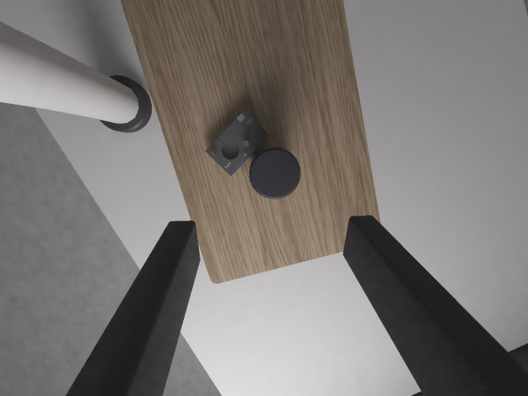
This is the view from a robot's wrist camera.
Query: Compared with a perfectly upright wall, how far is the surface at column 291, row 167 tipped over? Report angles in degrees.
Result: 90
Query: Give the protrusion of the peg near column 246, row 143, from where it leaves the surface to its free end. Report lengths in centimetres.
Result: 1.4
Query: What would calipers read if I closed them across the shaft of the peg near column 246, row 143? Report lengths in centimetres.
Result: 1.0
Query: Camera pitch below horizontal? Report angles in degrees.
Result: 80
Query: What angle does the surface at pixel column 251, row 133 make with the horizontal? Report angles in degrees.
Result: 0
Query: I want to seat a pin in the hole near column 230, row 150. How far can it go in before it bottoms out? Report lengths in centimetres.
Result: 0.9
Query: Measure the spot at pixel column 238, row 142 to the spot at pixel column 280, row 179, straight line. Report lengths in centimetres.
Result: 12.0
